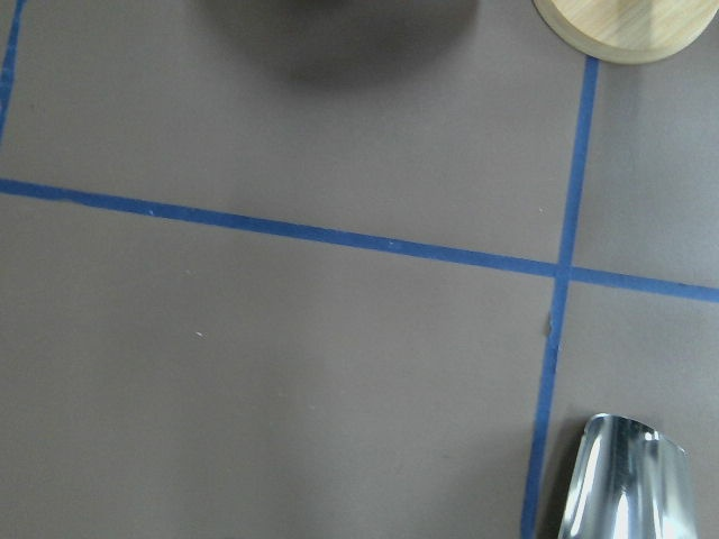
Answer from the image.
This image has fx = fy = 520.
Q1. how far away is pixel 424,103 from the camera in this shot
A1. About 14.4 inches

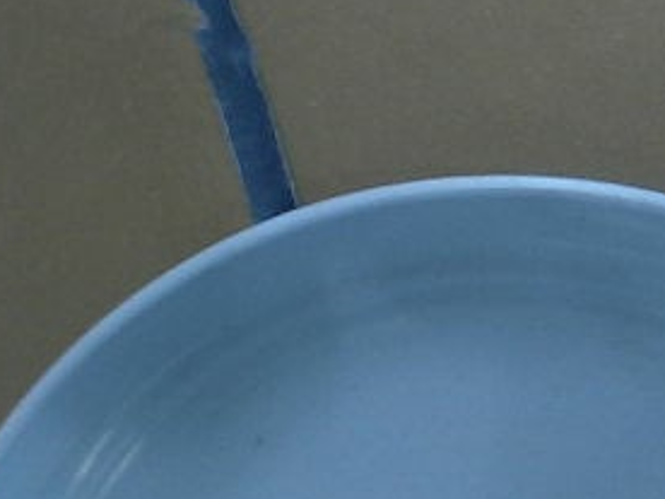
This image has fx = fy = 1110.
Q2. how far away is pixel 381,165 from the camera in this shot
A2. About 8.1 inches

